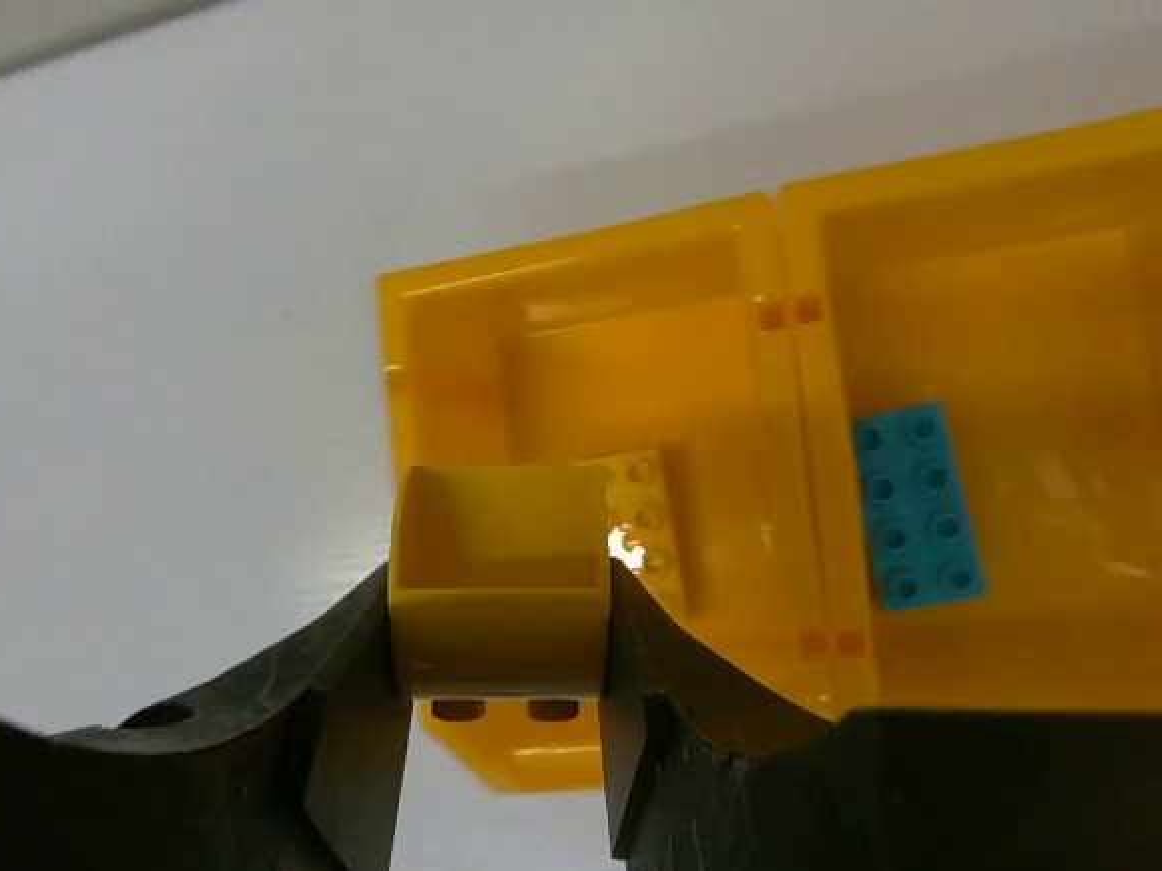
Operator: Any idea how wide the yellow lego at column 500, row 570 is? Use cm. Answer in JSON.
Robot: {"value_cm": 3.3}
Operator: For this photo, is the blue brick at column 916, row 504 or the yellow lego at column 500, row 570 closer to the camera? Answer in JSON.
Robot: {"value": "yellow lego"}
Operator: What distance separates the yellow brick at column 653, row 528 from the camera? Use cm. Answer in JSON.
Robot: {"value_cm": 28.2}
